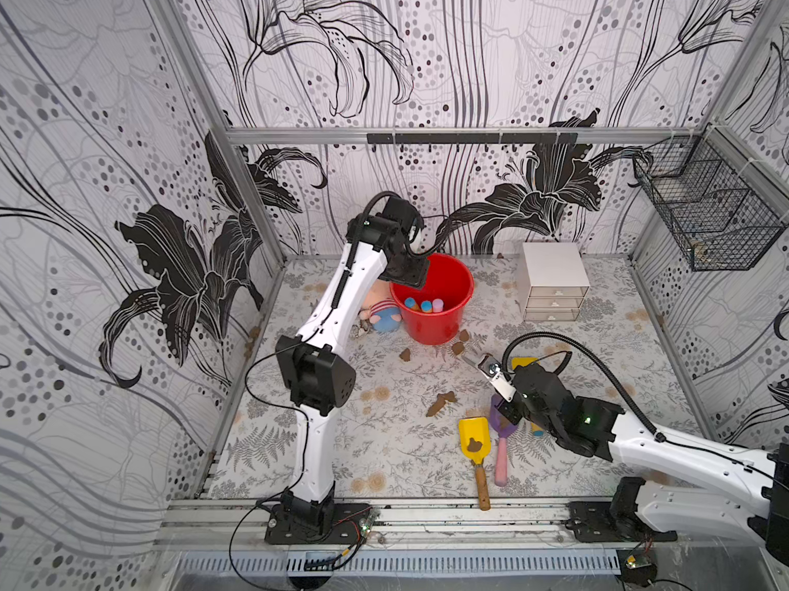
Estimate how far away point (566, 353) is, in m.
0.648
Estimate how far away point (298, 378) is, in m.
0.568
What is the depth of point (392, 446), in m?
0.854
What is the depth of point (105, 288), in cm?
62.0
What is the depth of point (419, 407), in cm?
91.3
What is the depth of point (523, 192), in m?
1.096
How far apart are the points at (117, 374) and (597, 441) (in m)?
0.803
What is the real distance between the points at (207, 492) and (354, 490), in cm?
31.6
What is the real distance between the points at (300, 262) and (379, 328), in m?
0.418
